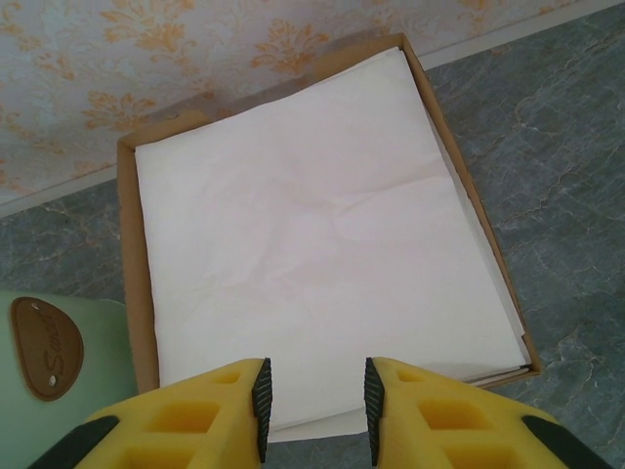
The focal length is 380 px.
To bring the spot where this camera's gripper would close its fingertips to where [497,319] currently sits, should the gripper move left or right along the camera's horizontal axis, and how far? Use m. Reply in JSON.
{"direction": "right", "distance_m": 0.089}

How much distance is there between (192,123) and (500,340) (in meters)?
0.24

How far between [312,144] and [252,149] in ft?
0.14

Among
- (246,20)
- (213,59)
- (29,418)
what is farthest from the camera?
(213,59)

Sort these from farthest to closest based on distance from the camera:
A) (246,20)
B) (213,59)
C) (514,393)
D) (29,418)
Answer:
(213,59), (246,20), (514,393), (29,418)

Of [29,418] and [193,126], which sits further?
[193,126]

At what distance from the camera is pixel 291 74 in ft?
0.99

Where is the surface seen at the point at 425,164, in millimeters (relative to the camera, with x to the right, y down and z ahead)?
(63, -39, 222)

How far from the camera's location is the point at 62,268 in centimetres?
31.8

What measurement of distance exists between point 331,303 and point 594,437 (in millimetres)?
162

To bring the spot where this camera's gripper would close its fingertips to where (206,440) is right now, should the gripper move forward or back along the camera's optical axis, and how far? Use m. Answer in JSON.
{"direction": "back", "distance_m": 0.036}

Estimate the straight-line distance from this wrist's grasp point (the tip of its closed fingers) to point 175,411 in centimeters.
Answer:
3.5

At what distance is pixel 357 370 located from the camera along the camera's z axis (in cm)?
20.5

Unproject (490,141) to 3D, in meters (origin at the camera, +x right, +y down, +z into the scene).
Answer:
(0.121, -0.063, 0.265)

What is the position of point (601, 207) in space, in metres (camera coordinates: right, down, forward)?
(0.179, -0.015, 0.238)

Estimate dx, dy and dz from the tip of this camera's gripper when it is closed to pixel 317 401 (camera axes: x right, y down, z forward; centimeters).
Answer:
(0.0, 5.6, 11.2)

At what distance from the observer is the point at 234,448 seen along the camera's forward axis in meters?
0.06

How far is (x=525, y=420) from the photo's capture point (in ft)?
0.20

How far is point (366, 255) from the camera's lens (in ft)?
0.72

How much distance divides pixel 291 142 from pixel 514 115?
0.16 m

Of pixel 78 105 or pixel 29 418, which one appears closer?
pixel 29 418

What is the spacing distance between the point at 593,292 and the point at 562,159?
8.7 cm

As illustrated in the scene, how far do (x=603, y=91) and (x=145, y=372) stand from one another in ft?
1.13

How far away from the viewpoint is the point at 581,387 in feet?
0.71

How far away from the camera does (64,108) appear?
0.920 feet

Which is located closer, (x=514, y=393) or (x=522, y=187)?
(x=514, y=393)

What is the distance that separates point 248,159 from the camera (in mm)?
255
